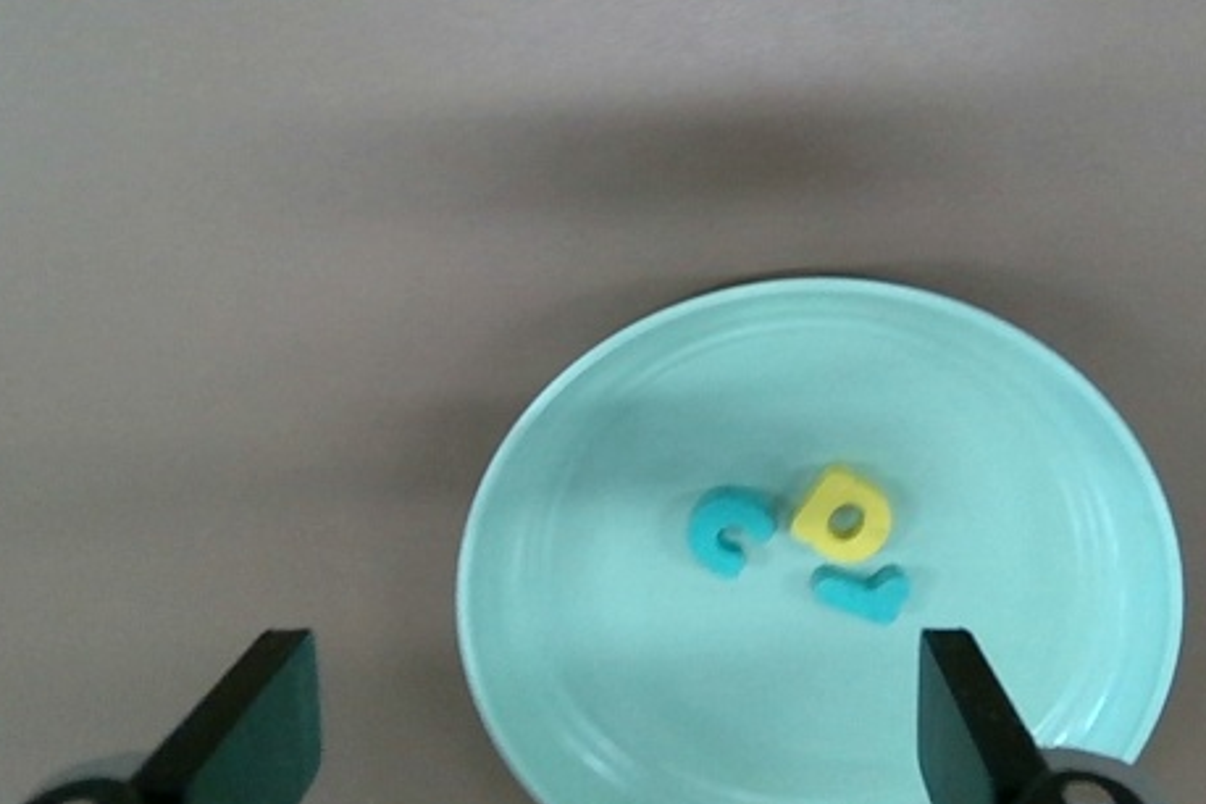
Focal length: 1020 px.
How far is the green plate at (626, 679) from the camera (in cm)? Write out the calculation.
Real size ≈ 19.7 cm
Edge pixels: (458, 581), (1183, 581)
Apparent size = 1183 - 458 = 725 px
Depth = focal length · real size / apparent size = 1020 · 19.7 / 725 = 27.7 cm
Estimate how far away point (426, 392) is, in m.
0.299
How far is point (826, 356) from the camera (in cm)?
28.2
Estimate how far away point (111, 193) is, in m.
0.289
